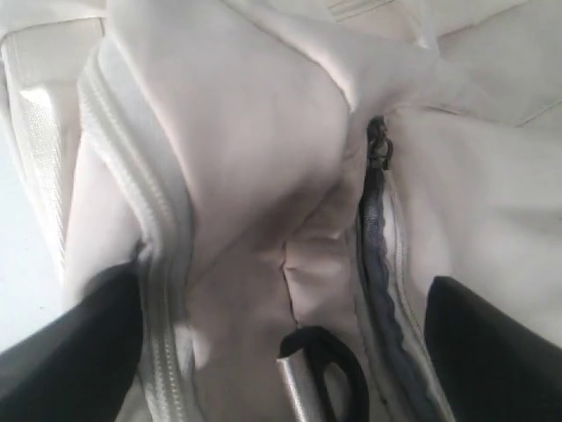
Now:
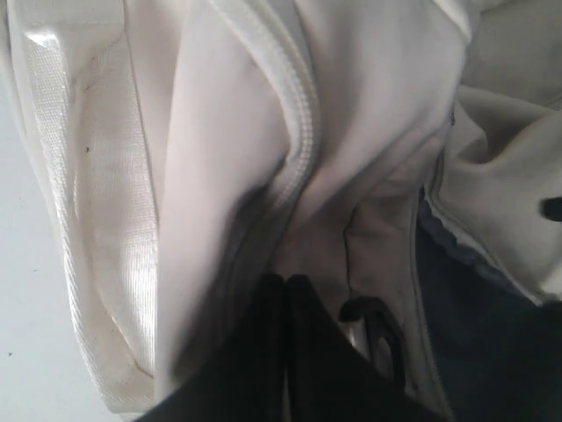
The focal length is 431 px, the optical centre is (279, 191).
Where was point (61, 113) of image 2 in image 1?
[55, 161]
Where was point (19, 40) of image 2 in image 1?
[16, 98]
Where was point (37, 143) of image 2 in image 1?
[36, 189]
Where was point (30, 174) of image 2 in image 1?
[33, 215]
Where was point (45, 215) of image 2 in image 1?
[48, 252]
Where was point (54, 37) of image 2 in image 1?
[45, 94]
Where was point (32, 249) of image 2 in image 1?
[38, 284]
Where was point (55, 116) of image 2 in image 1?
[50, 164]
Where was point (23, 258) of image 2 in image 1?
[30, 294]
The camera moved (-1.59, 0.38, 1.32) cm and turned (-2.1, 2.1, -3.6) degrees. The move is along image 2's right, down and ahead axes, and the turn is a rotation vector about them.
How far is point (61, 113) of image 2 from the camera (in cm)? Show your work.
Same point in image 1: (55, 161)
Lens distortion: small
Without the rotation = (55, 161) rotated by (2.1, -2.1, 3.6) degrees = (37, 129)
Disparity in x = 37 - 61 = -24 px
Pixels from centre = 37 - 279 = -242 px
Depth = (focal length · move right - pixels from centre · move ahead) / disparity = (431 · (-1.59) - (-242) · 1.32) / (-24) = (-685.29 - (-319.44)) / (-24) = -365.85 / (-24) = 15.2 cm
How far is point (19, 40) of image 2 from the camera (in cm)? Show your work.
Same point in image 1: (16, 98)
Lens distortion: small
Without the rotation = (16, 98) rotated by (2.1, -2.1, 3.6) degrees = (-2, 61)
Disparity in x = -2 - 19 = -21 px
Pixels from centre = -2 - 279 = -281 px
Depth = (focal length · move right - pixels from centre · move ahead) / disparity = (431 · (-1.59) - (-281) · 1.32) / (-21) = (-685.29 - (-370.92)) / (-21) = -314.37 / (-21) = 15.0 cm
